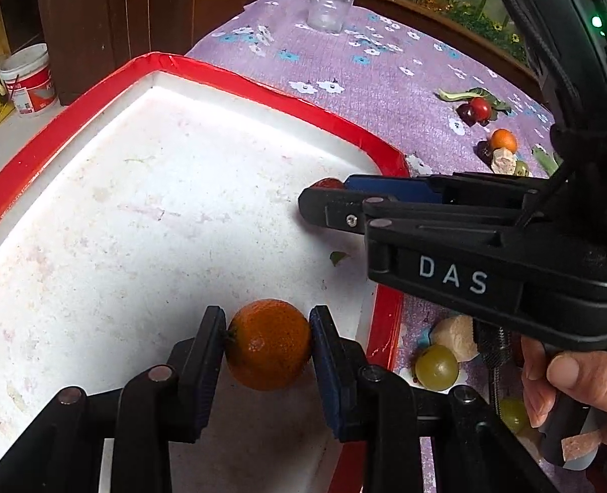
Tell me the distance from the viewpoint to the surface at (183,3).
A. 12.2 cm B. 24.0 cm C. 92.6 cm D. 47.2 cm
C

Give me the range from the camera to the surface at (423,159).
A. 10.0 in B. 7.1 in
A

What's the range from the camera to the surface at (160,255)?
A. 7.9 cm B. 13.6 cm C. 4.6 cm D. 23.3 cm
B

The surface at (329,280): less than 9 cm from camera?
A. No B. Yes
A

